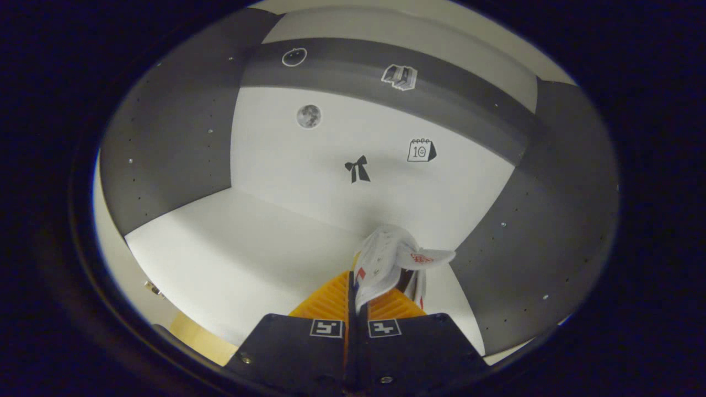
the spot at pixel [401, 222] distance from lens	29.3 cm
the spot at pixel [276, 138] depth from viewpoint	24.9 cm
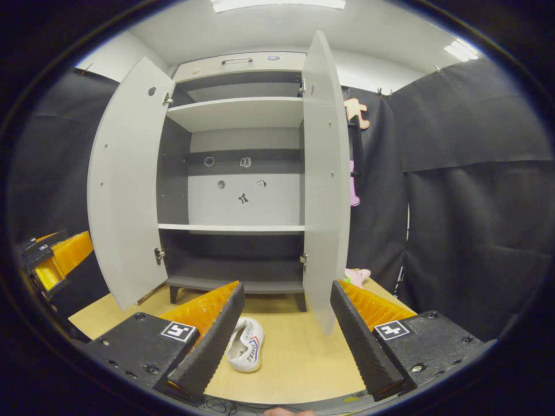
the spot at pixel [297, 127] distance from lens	73.5 cm
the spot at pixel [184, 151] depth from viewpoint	68.9 cm
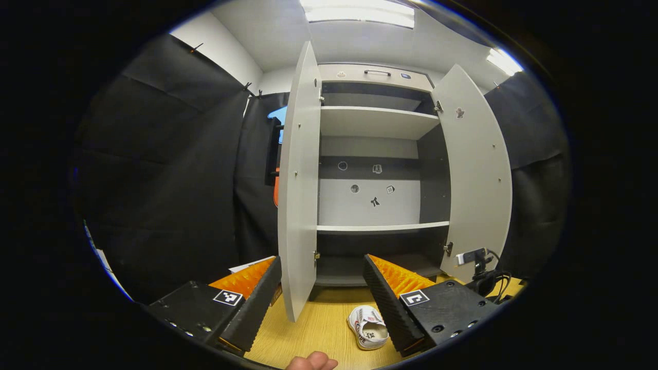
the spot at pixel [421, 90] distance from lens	51.6 cm
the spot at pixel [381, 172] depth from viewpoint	71.8 cm
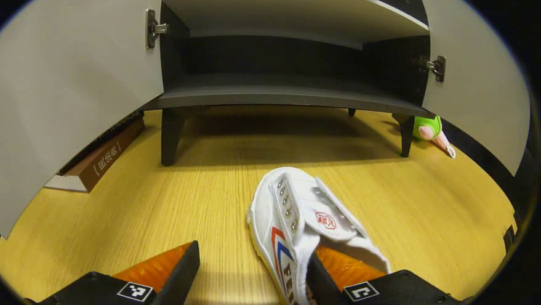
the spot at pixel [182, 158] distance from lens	31.6 cm
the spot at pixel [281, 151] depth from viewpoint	34.7 cm
